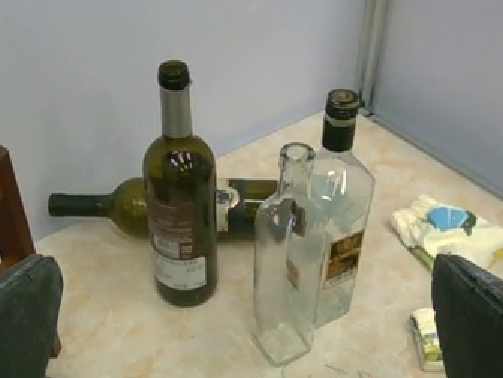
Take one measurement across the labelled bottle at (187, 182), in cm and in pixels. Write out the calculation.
Real span ≈ 7.0 cm
Edges: (144, 183), (214, 182)
Span in the image = sqrt((214 - 144)^2 + (183 - 182)^2) = 70 px
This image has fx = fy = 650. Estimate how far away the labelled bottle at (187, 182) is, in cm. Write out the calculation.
Distance = focal length * real span / span in the image = 650 * 7.0 / 70 = 65.0 cm
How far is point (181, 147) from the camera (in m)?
0.62
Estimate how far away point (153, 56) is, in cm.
82.1
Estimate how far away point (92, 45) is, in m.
0.76
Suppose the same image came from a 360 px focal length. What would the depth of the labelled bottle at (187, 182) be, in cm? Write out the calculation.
Distance = focal length * real span / span in the image = 360 * 7.0 / 70 = 36.0 cm
